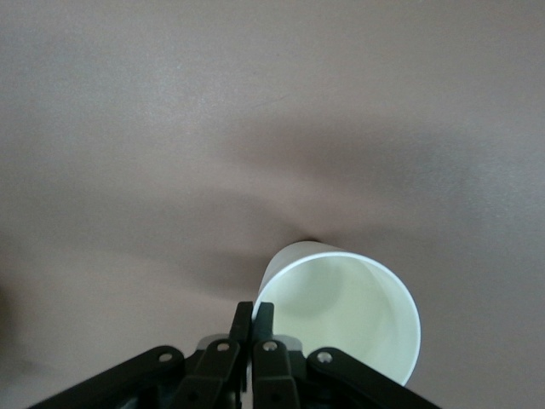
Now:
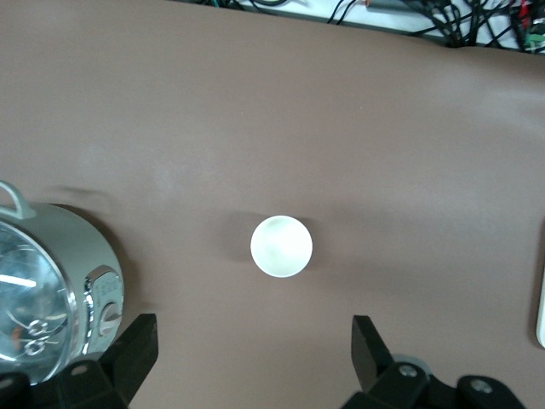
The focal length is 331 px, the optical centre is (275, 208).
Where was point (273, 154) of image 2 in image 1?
[316, 92]
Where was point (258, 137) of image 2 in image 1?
[285, 44]
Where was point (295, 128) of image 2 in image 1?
[381, 30]
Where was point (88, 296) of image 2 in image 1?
out of view
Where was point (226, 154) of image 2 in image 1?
[205, 79]
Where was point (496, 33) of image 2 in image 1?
out of view
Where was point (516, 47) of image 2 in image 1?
out of view
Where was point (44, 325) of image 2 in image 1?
out of view
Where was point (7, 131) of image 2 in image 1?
out of view
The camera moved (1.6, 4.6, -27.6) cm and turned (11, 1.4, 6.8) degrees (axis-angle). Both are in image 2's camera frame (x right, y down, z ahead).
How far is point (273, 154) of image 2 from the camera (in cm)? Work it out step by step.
Same point in image 1: (316, 92)
Lens distortion: small
Corrected for the turn = (316, 92) rotated by (-11, -1.4, -6.8) degrees = (296, 156)
Shift in x = 296 − 273 = 23 px
Pixels from centre = 296 − 275 = 21 px
Depth = (focal length × move right − pixels from centre × move ahead) / shift = (331 × 1.6 − 21 × (-27.6)) / 23 = (529.6 − (-579.6)) / 23 = 1109.2 / 23 = 48.2 cm
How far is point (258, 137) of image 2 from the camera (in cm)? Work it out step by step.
Same point in image 1: (285, 44)
Lens distortion: small
Corrected for the turn = (285, 44) rotated by (-11, -1.4, -6.8) degrees = (262, 117)
Shift in y = 117 − 137 = -20 px
Pixels from centre = 117 − 208 = -91 px
Depth = (focal length × move down − pixels from centre × move ahead) / shift = (331 × 4.6 − (-91) × (-27.6)) / (-20) = (1522.6 − 2511.6) / (-20) = -989 / (-20) = 49.5 cm
